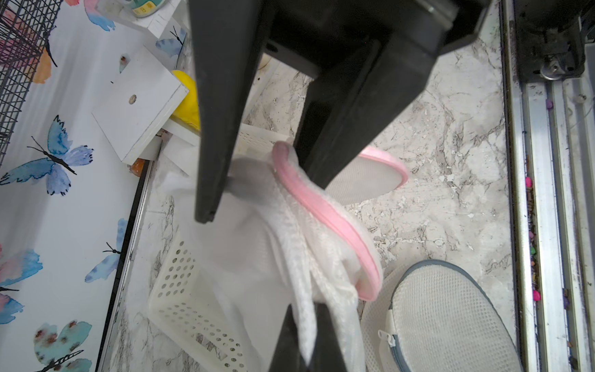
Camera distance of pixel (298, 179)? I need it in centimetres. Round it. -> 9 cm
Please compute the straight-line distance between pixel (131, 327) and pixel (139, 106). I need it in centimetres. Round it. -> 43 cm
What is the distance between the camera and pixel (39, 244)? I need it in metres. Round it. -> 0.44 m
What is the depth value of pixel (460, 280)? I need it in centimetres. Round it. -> 30 cm
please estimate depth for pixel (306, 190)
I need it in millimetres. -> 85 mm
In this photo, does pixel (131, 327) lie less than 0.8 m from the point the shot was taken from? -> Yes
